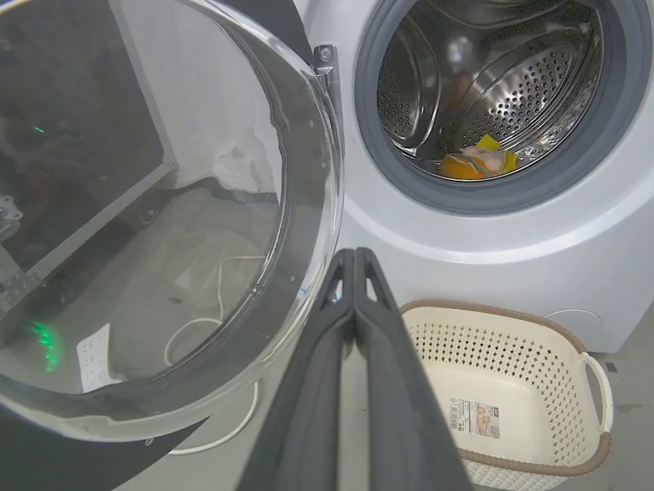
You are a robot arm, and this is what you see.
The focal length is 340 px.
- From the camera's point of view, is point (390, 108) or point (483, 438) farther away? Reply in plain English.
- Point (390, 108) is the farther one.
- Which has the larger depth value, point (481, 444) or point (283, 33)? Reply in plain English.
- Point (481, 444) lies farther out.
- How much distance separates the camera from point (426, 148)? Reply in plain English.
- About 817 mm from the camera.
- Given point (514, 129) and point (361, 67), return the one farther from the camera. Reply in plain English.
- Point (514, 129), I'd say.
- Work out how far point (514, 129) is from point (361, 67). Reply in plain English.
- Close to 479 mm.
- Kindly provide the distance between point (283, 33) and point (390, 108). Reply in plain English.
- The distance is about 512 mm.
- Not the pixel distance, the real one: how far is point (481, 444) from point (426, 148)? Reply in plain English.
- 641 mm or so.
